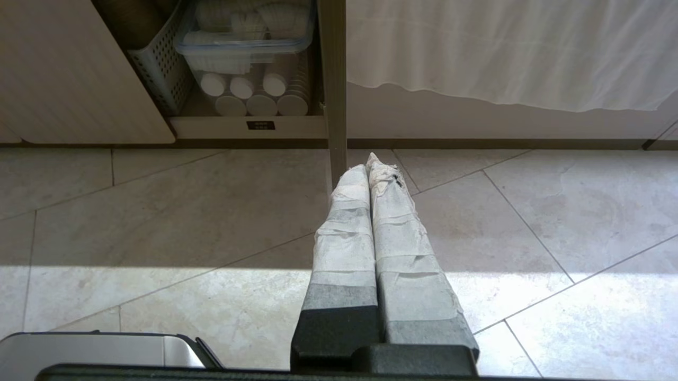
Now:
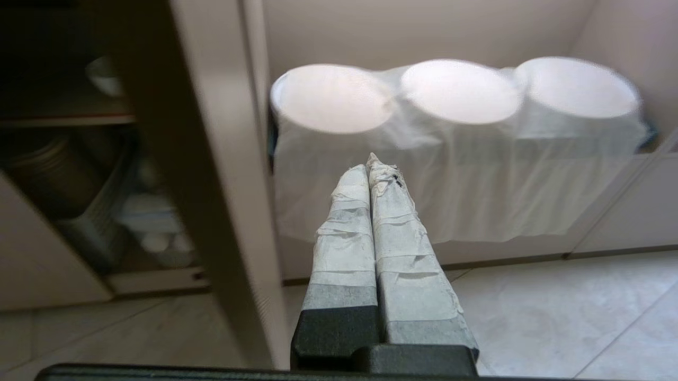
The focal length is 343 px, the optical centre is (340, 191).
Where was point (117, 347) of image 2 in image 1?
[180, 184]
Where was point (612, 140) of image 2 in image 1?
out of view
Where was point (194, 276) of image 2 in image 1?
[248, 125]
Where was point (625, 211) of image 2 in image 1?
out of view
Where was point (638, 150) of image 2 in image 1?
out of view
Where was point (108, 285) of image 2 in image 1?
[171, 128]
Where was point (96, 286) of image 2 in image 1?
[161, 124]
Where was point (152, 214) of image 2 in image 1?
[210, 46]
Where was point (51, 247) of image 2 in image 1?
[120, 72]
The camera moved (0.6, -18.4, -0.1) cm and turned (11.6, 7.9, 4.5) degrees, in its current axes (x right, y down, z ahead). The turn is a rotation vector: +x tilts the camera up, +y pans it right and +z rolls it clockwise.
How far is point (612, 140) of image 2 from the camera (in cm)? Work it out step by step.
Same point in image 1: out of view, so can't triangulate
Estimated depth ≈ 69.2 cm
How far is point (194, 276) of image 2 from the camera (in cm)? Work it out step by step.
Same point in image 1: (248, 125)
Lens distortion: small
Without the rotation = (248, 125) rotated by (-11.6, -7.9, -4.5) degrees = (195, 203)
Shift in y = 203 − 276 = -73 px
Pixels from centre = 203 − 191 = 12 px
Depth = (focal length × move down − pixels from centre × move ahead) / shift = (343 × (-18.4) − 12 × (-0.1)) / (-73) = (-6311.2 − (-1.2)) / (-73) = -6310 / (-73) = 86.4 cm
